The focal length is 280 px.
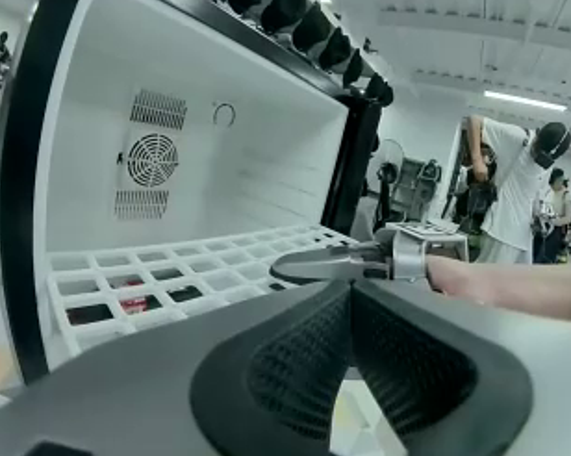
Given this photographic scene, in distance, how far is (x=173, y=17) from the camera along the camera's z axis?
0.530 ft

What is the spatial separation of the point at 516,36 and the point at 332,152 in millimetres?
3016

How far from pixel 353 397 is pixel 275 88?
1.664 feet

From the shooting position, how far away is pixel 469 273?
0.205 metres

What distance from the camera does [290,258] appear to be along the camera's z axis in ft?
0.899

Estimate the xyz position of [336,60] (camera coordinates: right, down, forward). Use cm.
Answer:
(25.4, -91.2, 132.8)

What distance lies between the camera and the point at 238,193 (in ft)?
1.817

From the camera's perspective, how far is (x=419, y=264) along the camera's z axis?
0.699ft

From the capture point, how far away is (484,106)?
3.321 metres

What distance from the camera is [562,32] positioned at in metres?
1.395

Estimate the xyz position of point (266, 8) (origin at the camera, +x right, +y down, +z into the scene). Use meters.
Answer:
(-0.116, -0.841, 0.890)

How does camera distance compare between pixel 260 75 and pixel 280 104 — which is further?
pixel 280 104

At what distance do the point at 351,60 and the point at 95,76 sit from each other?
1560mm

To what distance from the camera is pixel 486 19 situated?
5.956ft

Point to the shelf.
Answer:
(186, 267)

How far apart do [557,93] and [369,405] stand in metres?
4.774

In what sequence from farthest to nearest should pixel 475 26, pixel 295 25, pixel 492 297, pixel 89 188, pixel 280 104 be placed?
pixel 475 26
pixel 295 25
pixel 280 104
pixel 89 188
pixel 492 297

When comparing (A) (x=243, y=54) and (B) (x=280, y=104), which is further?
(B) (x=280, y=104)
